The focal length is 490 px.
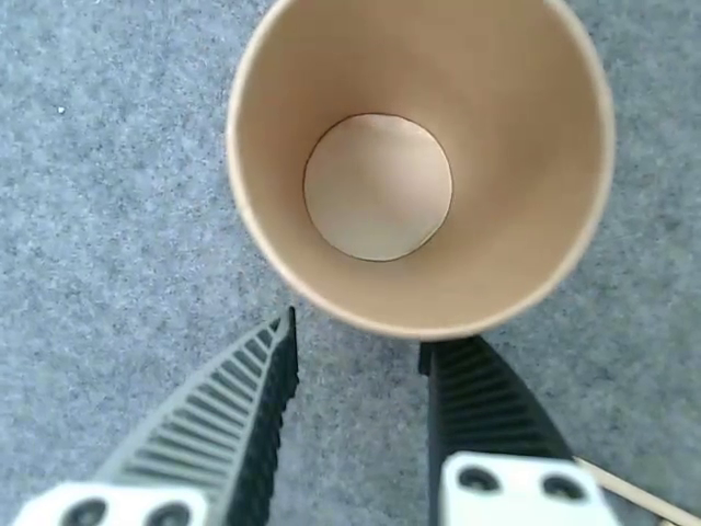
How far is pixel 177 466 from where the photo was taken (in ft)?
0.269

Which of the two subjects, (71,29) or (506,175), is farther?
(71,29)

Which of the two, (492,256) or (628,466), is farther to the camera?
(628,466)

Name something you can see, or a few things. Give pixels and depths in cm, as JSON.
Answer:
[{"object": "upright cup", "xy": [416, 164], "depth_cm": 17.6}]

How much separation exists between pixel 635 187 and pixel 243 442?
6.59 inches

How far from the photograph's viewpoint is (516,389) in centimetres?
9.9

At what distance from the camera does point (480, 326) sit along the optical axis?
0.317 ft

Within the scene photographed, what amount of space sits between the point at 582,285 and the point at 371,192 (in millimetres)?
85

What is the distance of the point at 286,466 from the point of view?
0.181m

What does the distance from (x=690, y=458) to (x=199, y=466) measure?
0.625 feet

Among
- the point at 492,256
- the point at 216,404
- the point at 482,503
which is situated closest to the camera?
the point at 482,503

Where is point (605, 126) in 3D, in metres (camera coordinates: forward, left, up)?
(0.093, -0.048, 0.026)

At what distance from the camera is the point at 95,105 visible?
0.575ft

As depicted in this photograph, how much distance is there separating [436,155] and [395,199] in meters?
0.021

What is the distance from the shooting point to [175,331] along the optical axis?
0.179 meters

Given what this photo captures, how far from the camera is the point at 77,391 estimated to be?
0.587ft

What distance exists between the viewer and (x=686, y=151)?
0.602 feet

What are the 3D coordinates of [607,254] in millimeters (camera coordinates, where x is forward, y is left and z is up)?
(183, -95, 3)
